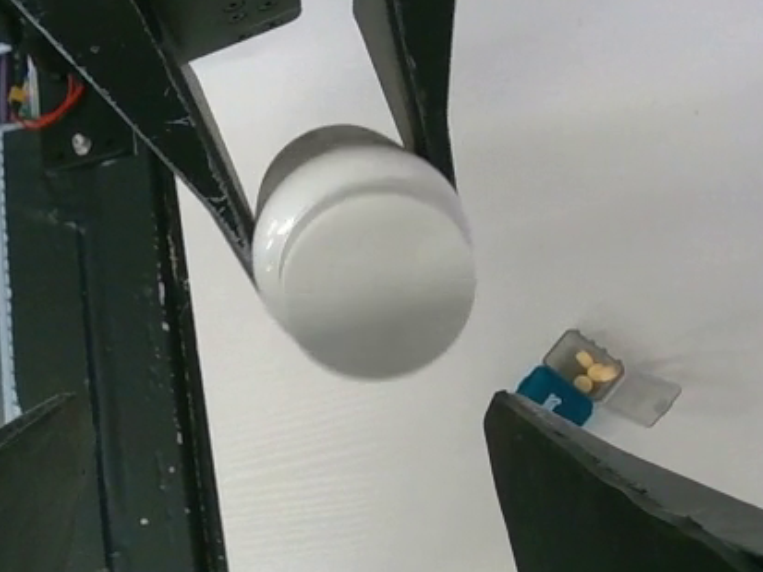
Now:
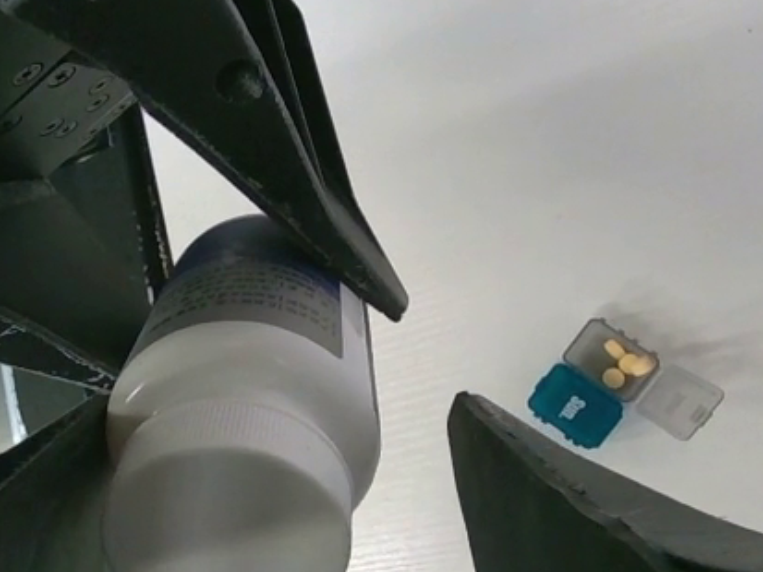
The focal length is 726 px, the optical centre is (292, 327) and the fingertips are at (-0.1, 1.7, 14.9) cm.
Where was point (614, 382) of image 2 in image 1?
[584, 387]
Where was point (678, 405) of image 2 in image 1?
[642, 400]
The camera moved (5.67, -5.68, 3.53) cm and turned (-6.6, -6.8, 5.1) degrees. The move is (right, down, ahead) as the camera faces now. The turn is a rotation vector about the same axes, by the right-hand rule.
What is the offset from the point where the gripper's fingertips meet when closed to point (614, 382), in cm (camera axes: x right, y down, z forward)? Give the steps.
Same point in image 1: (584, 387)
Lens distortion: small
Without the rotation = (584, 387) rotated by (6.6, 6.8, -5.1) degrees = (690, 273)
Parallax in y = 273 − 382 = -109 px
Pixels from centre = 273 − 327 = -54 px
Depth = (focal length × move down − pixels from centre × move ahead) ÷ parallax = (726 × (-5.68) − (-54) × 3.53) ÷ (-109) = (-4123.68 − (-190.62)) ÷ (-109) = -3933.06 ÷ (-109) = 36.1 cm
Right of the camera = (x − centre x) × depth ÷ focal length = (614 − 292) × 36.1 ÷ 726 = 16.0 cm
Down from the camera = (y − centre y) × depth ÷ focal length = (382 − 327) × 36.1 ÷ 726 = 2.7 cm
From the fingertips = (right, down, depth) − fingertips = (16.0, 2.7, 36.1) − (-0.1, 1.7, 14.9) = (16.1, 1.0, 21.2) cm
Between the fingers? no
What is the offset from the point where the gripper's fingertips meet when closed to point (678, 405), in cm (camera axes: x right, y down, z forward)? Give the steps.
Same point in image 1: (642, 400)
Lens distortion: small
Without the rotation = (642, 400) rotated by (6.6, 6.8, -5.1) degrees = (756, 281)
Parallax in y = 281 − 405 = -124 px
Pixels from centre = 281 − 327 = -46 px
Depth = (focal length × move down − pixels from centre × move ahead) ÷ parallax = (726 × (-5.68) − (-46) × 3.53) ÷ (-124) = (-4123.68 − (-162.38)) ÷ (-124) = -3961.3 ÷ (-124) = 31.9 cm
Right of the camera ≈ 17.2 cm
Down from the camera ≈ 3.5 cm
From the fingertips = (right, down, depth) − fingertips = (17.2, 3.5, 31.9) − (-0.1, 1.7, 14.9) = (17.3, 1.8, 17.0) cm
Between the fingers? no
